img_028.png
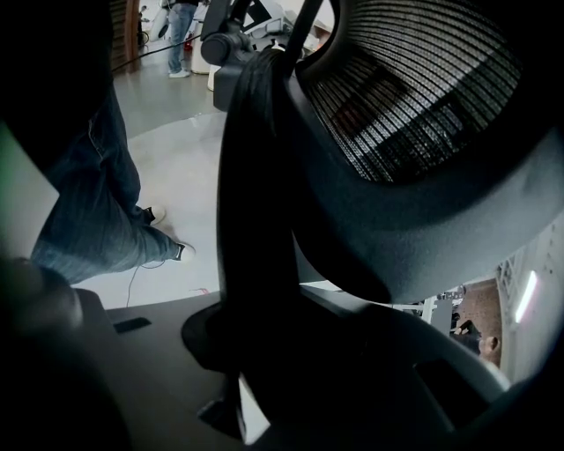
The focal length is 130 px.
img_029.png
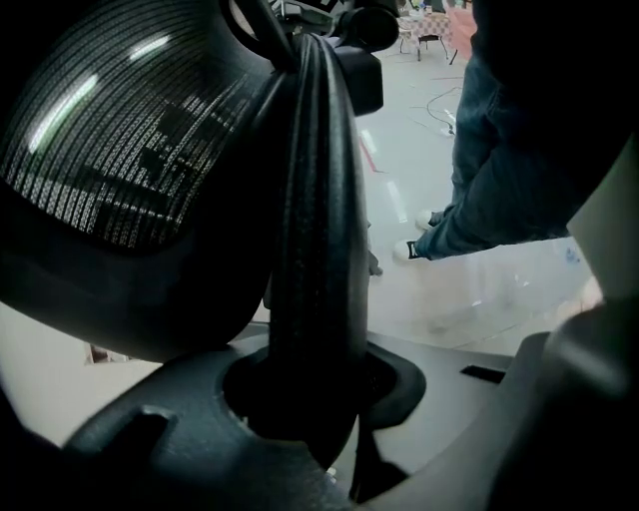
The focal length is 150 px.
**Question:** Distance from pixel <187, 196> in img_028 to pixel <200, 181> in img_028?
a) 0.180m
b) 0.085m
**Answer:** a

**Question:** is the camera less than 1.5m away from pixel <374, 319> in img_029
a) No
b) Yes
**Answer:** b

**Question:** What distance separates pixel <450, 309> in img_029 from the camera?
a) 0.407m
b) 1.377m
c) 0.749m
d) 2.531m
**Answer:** c

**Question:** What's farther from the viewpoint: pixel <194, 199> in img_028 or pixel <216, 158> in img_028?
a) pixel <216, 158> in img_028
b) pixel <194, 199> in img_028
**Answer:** a

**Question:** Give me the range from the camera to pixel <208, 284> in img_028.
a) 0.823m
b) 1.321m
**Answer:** a

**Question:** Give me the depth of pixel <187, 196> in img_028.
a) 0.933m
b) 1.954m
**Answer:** a

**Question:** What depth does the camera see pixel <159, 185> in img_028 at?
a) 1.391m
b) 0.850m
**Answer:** b

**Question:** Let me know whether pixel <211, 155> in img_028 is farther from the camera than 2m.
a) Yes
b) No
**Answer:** b

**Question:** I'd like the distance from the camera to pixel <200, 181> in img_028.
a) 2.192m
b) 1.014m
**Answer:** b

